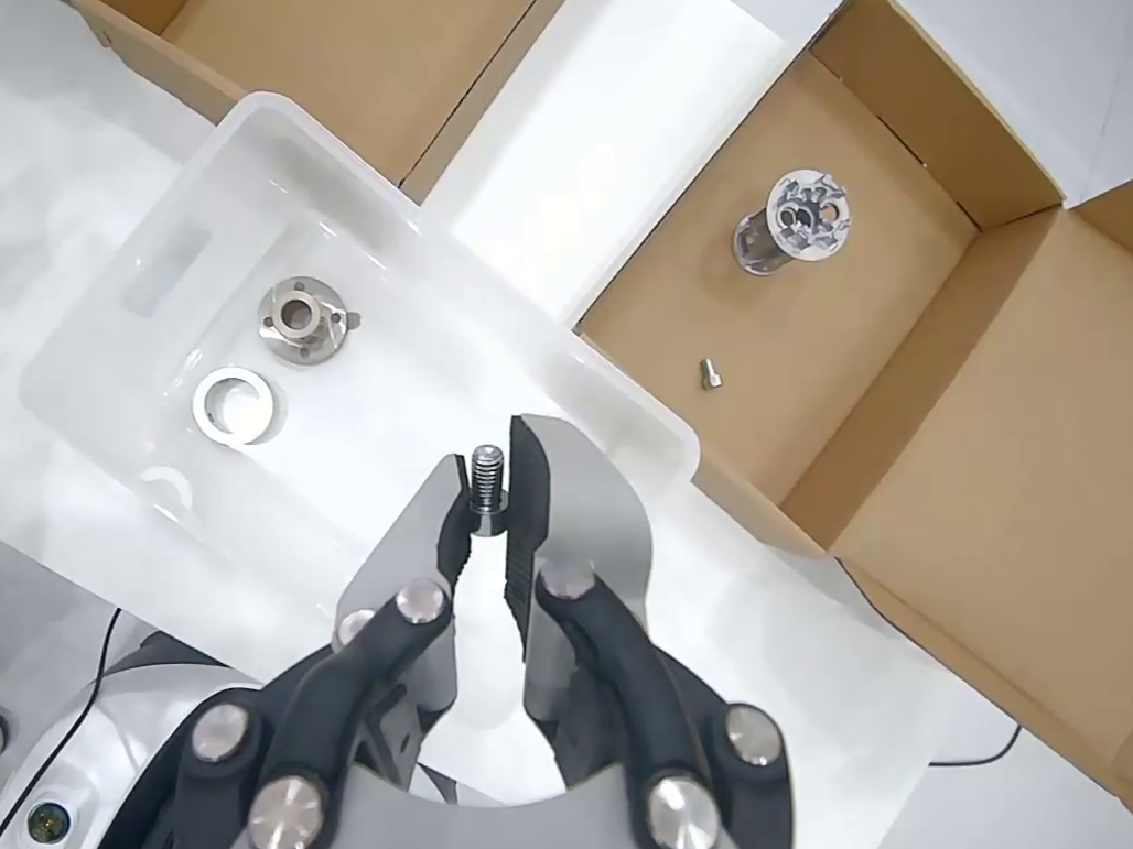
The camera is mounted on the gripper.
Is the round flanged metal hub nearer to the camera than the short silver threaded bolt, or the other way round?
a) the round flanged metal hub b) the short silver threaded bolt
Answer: b) the short silver threaded bolt
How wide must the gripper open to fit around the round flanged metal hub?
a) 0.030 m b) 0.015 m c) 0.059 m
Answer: c) 0.059 m
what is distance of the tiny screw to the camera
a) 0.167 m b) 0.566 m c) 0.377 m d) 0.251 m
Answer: c) 0.377 m
